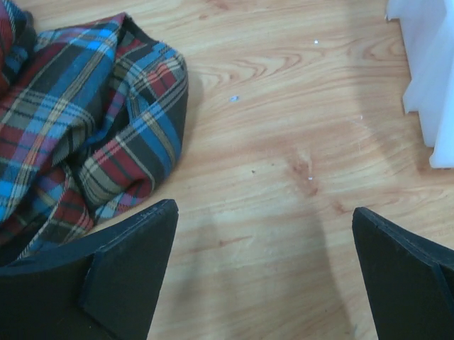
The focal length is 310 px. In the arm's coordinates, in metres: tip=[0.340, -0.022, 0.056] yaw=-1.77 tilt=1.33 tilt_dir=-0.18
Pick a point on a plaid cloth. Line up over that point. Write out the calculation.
Plaid cloth: pixel (74, 93)
Spot straight below the gripper: (272, 234)
Offset right in the picture ≈ -0.109 m
Offset up in the picture ≈ 0.067 m
Picture right, in the arm's axes = (cos(yaw), sin(yaw)) = (cos(-1.77), sin(-1.77)) = (-0.198, -0.980)
Picture up, in the arm's axes = (-sin(yaw), cos(yaw)) = (0.980, -0.198)
Move = offset right × picture right + offset up × picture up = -0.109 × (-0.198, -0.980) + 0.067 × (0.980, -0.198) = (0.087, 0.094) m
Goal = tip + move = (0.340, -0.022) + (0.087, 0.094) = (0.427, 0.072) m
Distance to move = √(0.087² + 0.094²) = 0.128 m
Lined up to begin with (within 0.02 m)? 0.128 ≥ 0.02, so no
